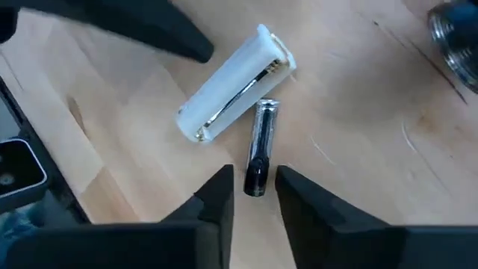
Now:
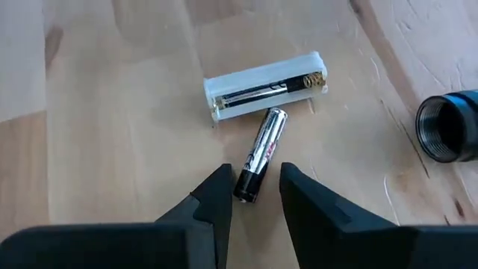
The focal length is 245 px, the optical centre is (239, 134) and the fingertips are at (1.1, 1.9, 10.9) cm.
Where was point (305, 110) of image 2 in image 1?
[291, 83]
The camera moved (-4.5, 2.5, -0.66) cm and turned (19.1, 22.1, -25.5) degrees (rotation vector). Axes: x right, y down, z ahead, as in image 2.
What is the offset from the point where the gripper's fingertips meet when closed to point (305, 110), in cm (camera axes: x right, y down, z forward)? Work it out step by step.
Match in image 1: (291, 83)
Lens distortion: small
With the camera's turn undone = (291, 83) rotated by (-19.1, -22.1, 25.5) degrees = (196, 170)
Parallax in x = 196 − 305 = -109 px
Pixels from centre = 196 − 239 = -43 px
Depth = (focal length × move right − pixels from centre × move ahead) / parallax = (245 × (-4.5) − (-43) × (-0.66)) / (-109) = (-1102.5 − 28.38) / (-109) = -1130.88 / (-109) = 10.4 cm
Right of the camera = (x − centre x) × depth / focal length = (305 − 239) × 10.4 / 245 = 2.8 cm
Down from the camera = (y − centre y) × depth / focal length = (110 − 134) × 10.4 / 245 = -1.0 cm
From the fingertips = (right, down, depth) − fingertips = (2.8, -1.0, 10.4) − (1.1, 1.9, 10.9) = (1.7, -2.9, -0.5) cm
Would the fingertips close on that exact spot? no
